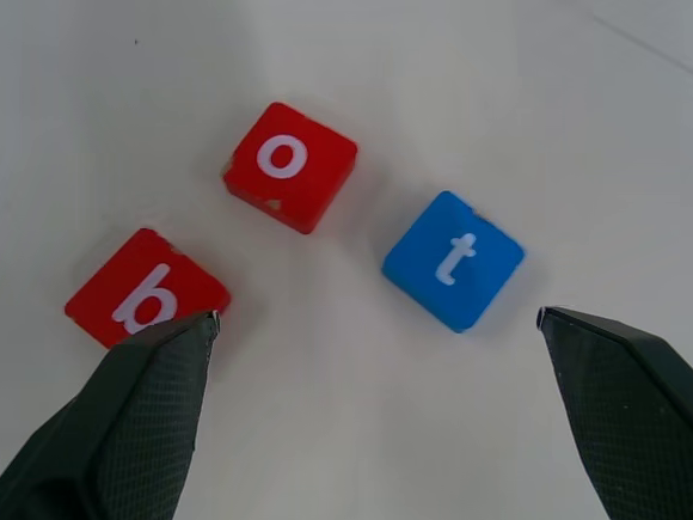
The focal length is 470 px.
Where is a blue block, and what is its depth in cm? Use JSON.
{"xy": [453, 260], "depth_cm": 14.9}
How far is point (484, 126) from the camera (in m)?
0.179
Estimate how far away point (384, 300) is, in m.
0.160
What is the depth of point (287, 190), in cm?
15.3
